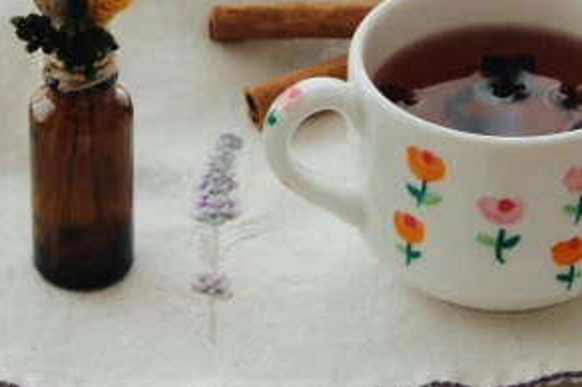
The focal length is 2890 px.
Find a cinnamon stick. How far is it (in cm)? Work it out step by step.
Pixel: (286, 20)
Edge pixels: (210, 24), (371, 10)
Apparent span = √((371 − 210)² + (24 − 10)²) = 162 px
True span ≈ 5.6 cm
Distance = focal length × true span / apparent span = 2890 × 5.6 / 162 = 99.9 cm
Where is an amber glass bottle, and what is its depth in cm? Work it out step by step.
Pixel: (82, 176)
Edge pixels: (80, 70), (84, 290)
Apparent span = √((84 − 80)² + (290 − 70)²) = 220 px
True span ≈ 6.8 cm
Distance = focal length × true span / apparent span = 2890 × 6.8 / 220 = 89.3 cm
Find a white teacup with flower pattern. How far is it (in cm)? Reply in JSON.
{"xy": [487, 180], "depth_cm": 85.6}
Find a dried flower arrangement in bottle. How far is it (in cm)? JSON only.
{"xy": [84, 34], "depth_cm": 86.4}
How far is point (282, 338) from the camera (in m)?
0.886
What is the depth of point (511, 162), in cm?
85.1
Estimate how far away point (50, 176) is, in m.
0.893
